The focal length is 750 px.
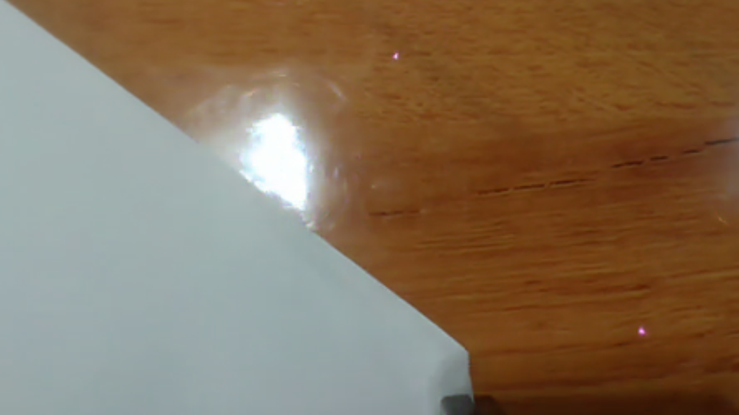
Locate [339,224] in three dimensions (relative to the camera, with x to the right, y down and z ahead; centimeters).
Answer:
(-1.0, 0.6, 24.6)

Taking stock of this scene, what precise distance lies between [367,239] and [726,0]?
0.141m

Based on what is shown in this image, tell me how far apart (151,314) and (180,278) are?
0.015 meters

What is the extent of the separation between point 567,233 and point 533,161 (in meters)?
0.026

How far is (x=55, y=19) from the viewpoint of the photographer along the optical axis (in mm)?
248

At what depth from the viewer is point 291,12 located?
9.85 inches

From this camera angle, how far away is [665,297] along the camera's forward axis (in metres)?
0.247

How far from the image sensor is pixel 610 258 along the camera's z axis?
0.247 m

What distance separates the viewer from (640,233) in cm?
24.8

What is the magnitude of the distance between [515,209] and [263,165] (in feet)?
0.276

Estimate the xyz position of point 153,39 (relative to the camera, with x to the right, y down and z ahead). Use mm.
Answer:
(-71, -55, 248)

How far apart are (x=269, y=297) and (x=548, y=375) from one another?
94 mm

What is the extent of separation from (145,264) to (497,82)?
0.426 feet

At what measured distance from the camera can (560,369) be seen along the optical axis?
0.244m

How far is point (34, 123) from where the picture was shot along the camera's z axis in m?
0.245

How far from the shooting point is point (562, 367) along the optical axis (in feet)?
0.802

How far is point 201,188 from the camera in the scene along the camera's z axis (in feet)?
0.804

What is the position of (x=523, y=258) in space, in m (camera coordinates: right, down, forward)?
(0.050, 0.017, 0.246)
